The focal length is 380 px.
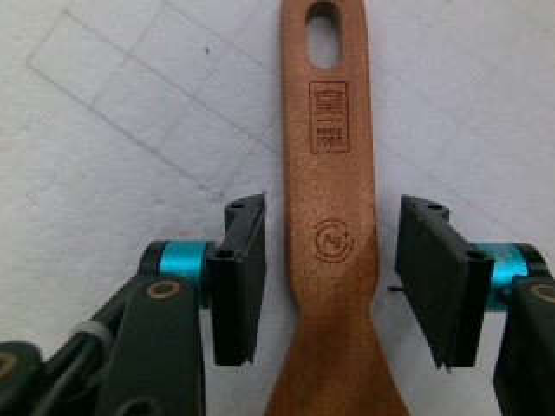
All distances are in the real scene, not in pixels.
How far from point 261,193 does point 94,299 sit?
57 mm

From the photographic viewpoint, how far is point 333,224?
89 millimetres

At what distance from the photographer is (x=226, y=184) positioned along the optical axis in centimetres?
11.2

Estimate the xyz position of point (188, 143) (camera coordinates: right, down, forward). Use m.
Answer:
(-0.026, -0.019, 0.113)

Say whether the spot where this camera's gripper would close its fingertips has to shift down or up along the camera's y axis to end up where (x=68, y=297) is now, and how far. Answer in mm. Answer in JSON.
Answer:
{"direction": "down", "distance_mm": 19}

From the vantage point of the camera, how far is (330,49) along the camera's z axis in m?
0.11

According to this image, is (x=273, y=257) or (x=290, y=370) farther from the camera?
(x=273, y=257)

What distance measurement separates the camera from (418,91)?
11.2 centimetres

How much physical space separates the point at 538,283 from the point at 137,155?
10.4 cm

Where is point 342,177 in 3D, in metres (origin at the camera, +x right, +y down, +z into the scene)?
(0.016, -0.007, 0.090)

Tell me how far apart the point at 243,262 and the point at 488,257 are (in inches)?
1.70

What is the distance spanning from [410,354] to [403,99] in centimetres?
7.6

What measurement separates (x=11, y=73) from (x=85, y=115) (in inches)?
1.03

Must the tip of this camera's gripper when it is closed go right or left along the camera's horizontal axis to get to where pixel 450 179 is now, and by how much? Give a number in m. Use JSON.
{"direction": "right", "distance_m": 0.036}

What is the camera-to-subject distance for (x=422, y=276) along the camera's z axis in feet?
0.26

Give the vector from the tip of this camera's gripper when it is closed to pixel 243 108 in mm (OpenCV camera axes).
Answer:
(-25, -37, 0)

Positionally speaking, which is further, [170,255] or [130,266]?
[130,266]

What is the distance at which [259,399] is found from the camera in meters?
0.11

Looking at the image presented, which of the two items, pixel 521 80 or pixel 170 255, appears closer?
pixel 170 255

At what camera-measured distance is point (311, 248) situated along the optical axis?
0.09 meters

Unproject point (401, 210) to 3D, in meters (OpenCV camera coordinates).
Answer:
(0.030, 0.001, 0.089)

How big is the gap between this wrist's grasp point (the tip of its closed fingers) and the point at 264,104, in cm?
4.3

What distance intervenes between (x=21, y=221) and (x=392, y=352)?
0.378 feet

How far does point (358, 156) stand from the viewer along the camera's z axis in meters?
0.09

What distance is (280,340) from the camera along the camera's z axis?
0.11 m
